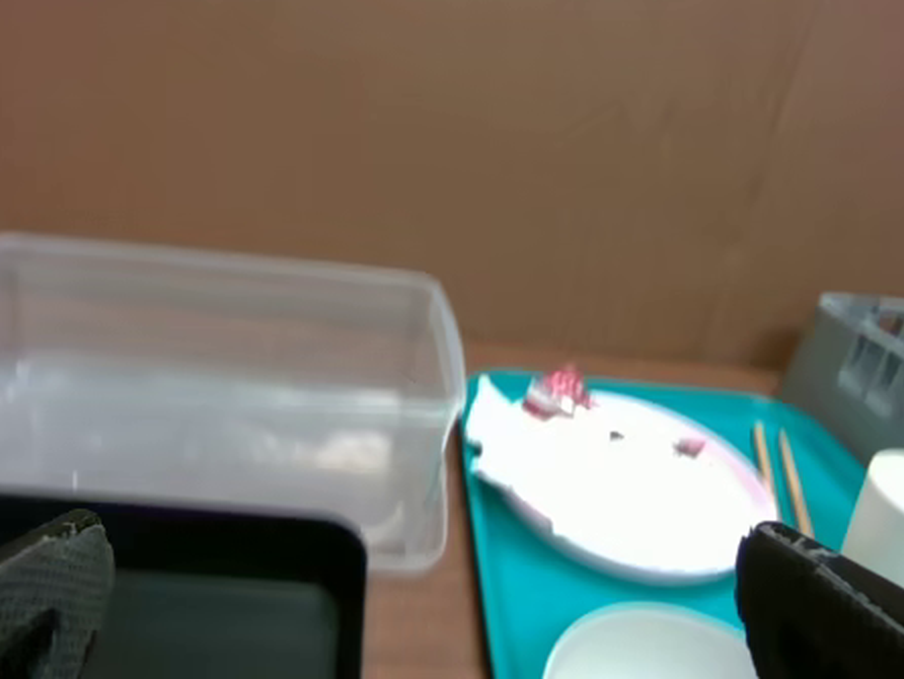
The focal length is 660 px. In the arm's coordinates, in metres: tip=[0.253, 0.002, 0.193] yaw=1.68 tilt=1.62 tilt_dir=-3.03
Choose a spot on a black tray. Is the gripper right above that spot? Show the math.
Black tray: at (238, 584)
Going straight down, the gripper lands: below the picture
Offset right in the picture ≈ -0.067 m
Offset up in the picture ≈ 0.180 m
Picture right, in the arm's axes = (cos(yaw), sin(yaw)) = (cos(1.68), sin(1.68)) = (-0.109, 0.994)
Picture up, in the arm's axes = (-sin(yaw), cos(yaw)) = (-0.994, -0.109)
Move = offset right × picture right + offset up × picture up = -0.067 × (-0.109, 0.994) + 0.180 × (-0.994, -0.109) = (-0.172, -0.086) m
Goal = tip + move = (0.253, 0.002) + (-0.172, -0.086) = (0.081, -0.084) m
Distance to move = √((-0.172)² + (-0.086)²) = 0.192 m
Lined up (within 0.02 m)? 0.192 ≥ 0.02, so no
